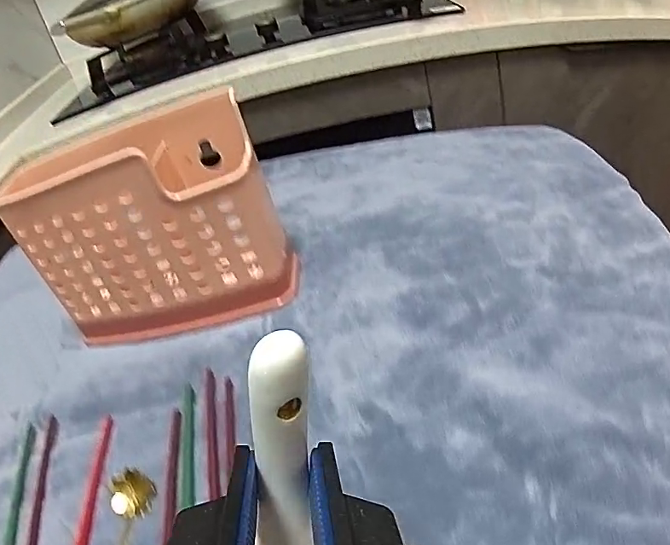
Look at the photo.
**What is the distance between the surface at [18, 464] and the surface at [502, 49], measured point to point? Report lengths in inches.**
32.0

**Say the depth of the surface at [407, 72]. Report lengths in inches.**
30.2

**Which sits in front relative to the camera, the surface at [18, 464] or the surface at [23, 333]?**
surface at [18, 464]

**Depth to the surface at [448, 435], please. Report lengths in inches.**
10.1

